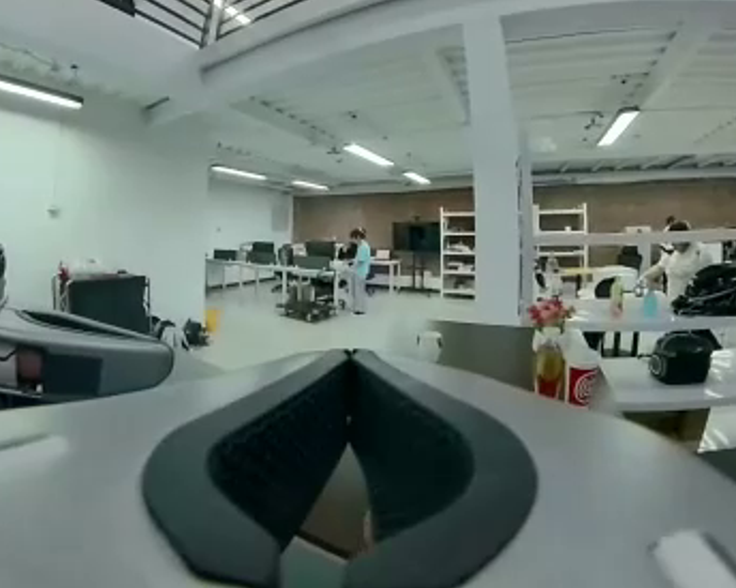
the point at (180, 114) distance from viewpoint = 2.63 metres
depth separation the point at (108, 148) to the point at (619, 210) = 2.13 metres
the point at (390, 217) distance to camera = 5.86 metres
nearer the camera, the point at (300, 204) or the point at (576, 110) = the point at (576, 110)
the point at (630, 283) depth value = 2.88 metres
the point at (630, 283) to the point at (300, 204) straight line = 5.34 metres
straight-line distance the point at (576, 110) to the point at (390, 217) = 3.62 metres
